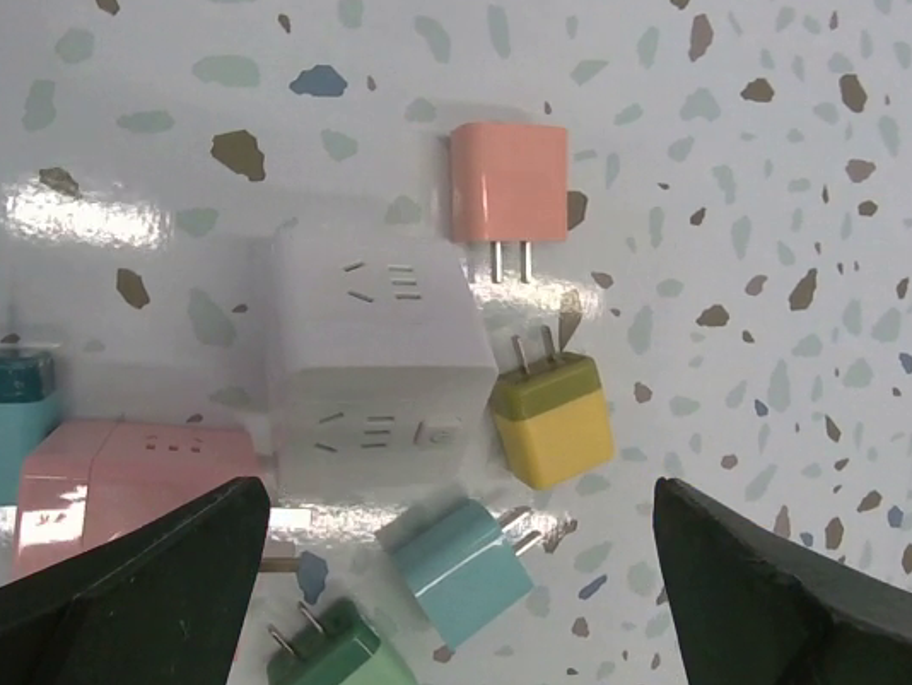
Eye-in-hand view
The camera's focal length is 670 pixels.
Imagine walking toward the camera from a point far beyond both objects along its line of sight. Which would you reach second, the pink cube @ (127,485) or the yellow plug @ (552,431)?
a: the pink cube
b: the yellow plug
a
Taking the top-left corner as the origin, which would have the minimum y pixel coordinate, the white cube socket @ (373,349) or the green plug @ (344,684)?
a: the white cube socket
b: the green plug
a
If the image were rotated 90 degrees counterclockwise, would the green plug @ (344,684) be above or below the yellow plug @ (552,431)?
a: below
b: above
a
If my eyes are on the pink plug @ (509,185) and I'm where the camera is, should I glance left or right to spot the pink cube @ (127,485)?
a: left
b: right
a
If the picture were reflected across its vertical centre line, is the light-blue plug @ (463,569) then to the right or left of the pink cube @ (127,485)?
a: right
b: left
b
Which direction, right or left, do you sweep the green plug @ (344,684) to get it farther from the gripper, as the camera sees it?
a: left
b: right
a
